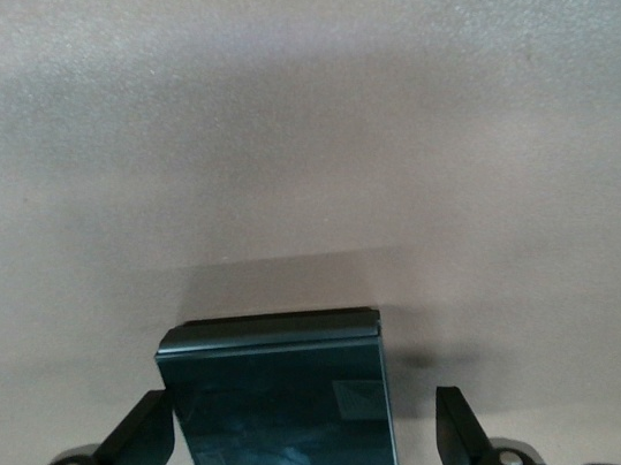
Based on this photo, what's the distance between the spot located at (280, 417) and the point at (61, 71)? The distance separating the spot located at (280, 417) and the point at (61, 71) is roughly 12.2 centimetres.
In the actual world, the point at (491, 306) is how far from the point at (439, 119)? The point at (439, 119) lies at a distance from the point at (491, 306) of about 6.2 centimetres.
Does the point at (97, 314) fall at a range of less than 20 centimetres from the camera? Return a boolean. True
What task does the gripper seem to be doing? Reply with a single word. Grasping
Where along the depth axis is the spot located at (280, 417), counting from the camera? The spot located at (280, 417) has a depth from the camera of 14.0 centimetres.
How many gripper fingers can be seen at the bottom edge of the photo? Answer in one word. Two
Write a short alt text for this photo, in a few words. Dark glossy object near gripper fingers
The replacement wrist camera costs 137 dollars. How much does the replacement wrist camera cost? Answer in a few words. 137 dollars
